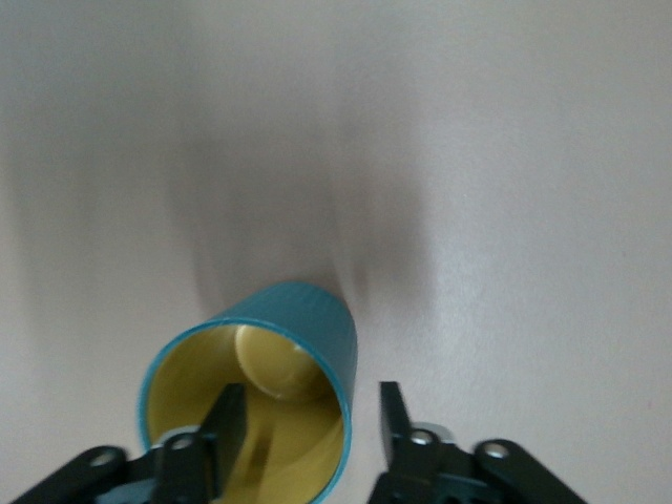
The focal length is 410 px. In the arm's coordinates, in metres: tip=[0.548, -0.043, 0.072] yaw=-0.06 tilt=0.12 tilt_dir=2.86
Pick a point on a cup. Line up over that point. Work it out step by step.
Cup: at (309, 331)
Where the gripper would land: (333, 345)
Error right in the image ≈ 0.002 m
Error up in the image ≈ 0.032 m
Image right, in the arm's axes = (cos(yaw), sin(yaw)) = (cos(-0.06), sin(-0.06)) = (0.998, -0.060)
Image up, in the arm's axes = (-sin(yaw), cos(yaw)) = (0.060, 0.998)
Move = error right * image right + error up * image up = 0.002 * (0.998, -0.060) + 0.032 * (0.060, 0.998) = (0.004, 0.032) m
Goal = tip + move = (0.548, -0.043) + (0.004, 0.032) = (0.552, -0.011) m
Length of the move = sqrt(0.004^2 + 0.032^2) = 0.032 m
Lined up to begin with (within 0.02 m)? 0.032 >= 0.02, so no
